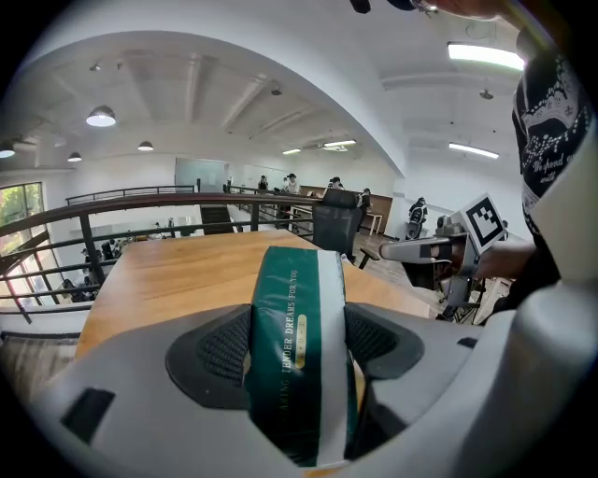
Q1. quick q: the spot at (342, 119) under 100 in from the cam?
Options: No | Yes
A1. Yes

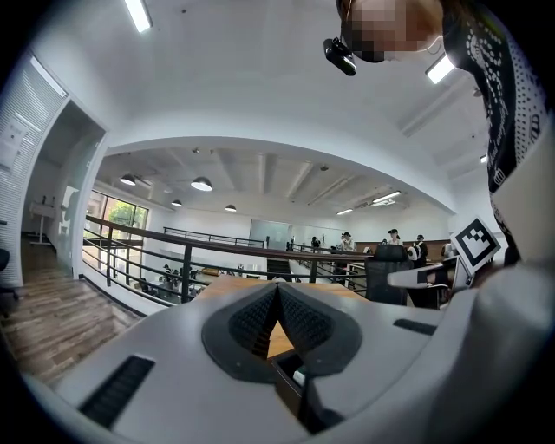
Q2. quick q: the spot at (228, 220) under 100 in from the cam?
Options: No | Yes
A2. No

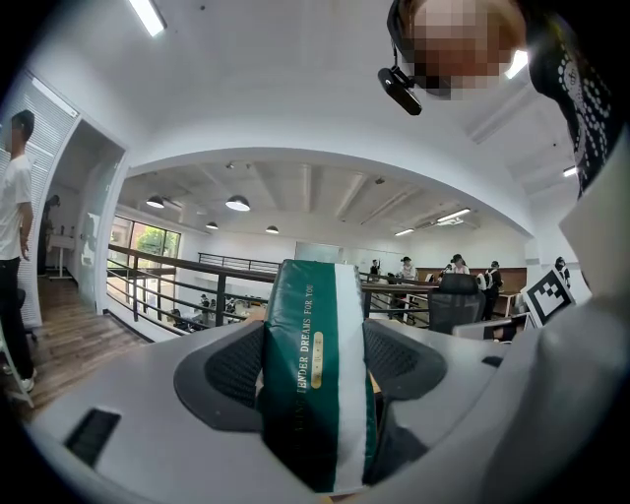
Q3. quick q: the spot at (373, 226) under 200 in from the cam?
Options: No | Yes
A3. No

